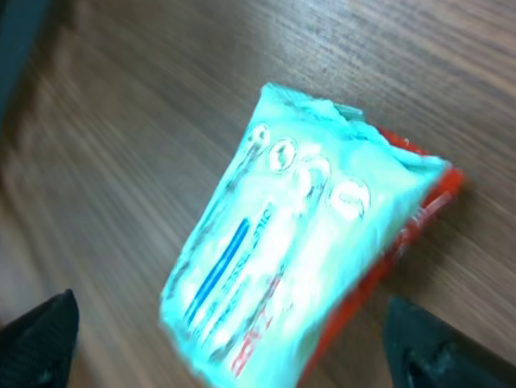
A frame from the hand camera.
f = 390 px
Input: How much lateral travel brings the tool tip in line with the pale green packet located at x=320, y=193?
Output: Right 2.8 cm.
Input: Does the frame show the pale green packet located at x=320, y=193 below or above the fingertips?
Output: Above.
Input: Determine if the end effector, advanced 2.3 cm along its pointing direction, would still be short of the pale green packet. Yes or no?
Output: Yes.
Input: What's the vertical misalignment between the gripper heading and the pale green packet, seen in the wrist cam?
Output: Up 1.6 cm.
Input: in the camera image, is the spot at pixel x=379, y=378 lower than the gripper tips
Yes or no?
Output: Yes.
